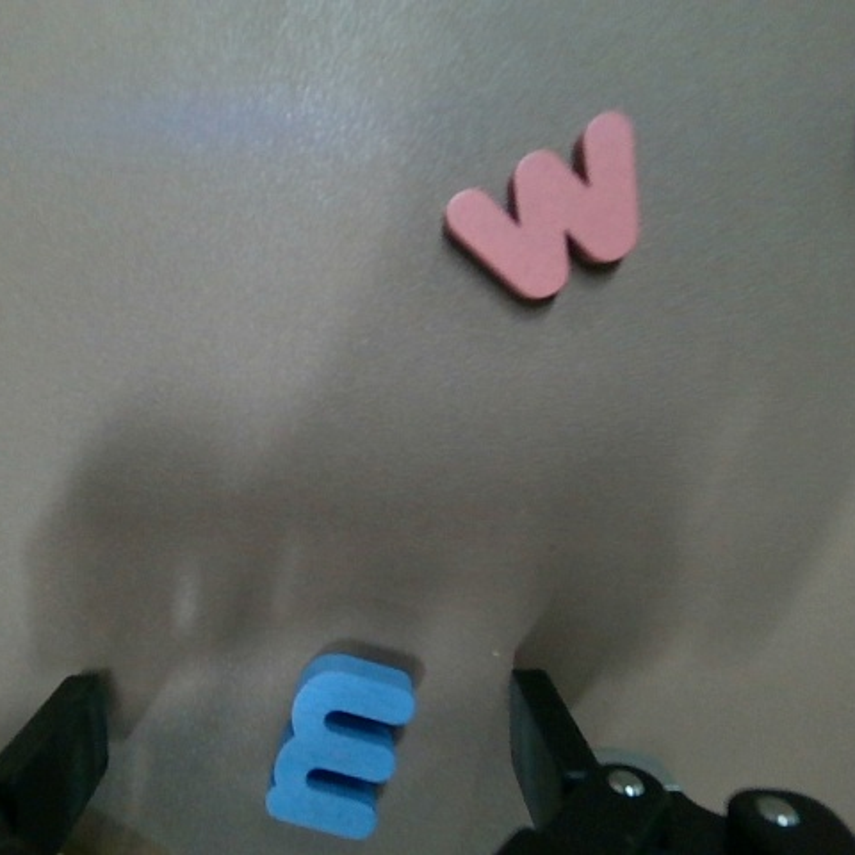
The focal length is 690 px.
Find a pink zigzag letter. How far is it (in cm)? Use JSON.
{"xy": [594, 209], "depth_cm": 12.3}
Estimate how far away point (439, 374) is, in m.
0.136
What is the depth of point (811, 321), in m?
0.133
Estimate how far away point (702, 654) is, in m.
0.144
